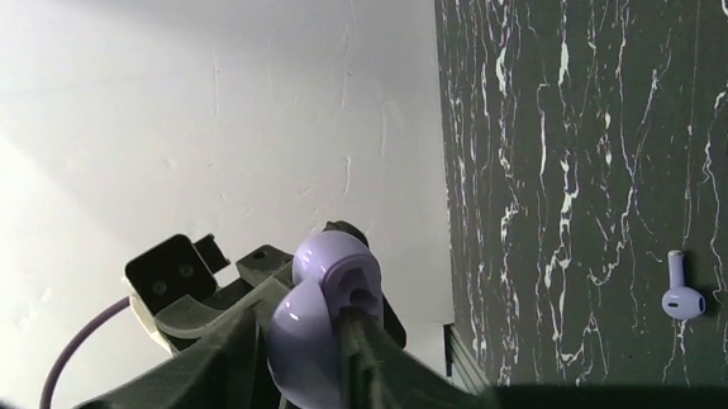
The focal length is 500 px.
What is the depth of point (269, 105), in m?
0.738
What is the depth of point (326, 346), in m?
0.132
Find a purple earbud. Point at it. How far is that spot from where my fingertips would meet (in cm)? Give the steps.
Where the fingertips would meet: at (296, 314), depth ≈ 14.9 cm
Purple earbud: at (684, 304), depth ≈ 22.9 cm
Ahead = object depth - fingertip depth = 22.9 - 14.9 = 8.0 cm
Right of the fingertips ≈ 17.5 cm
Down from the fingertips ≈ 0.5 cm
Distance = sqrt(ahead^2 + right^2 + down^2) = sqrt(8.0^2 + 17.5^2 + 0.5^2) = 19.2 cm
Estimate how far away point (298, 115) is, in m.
0.740
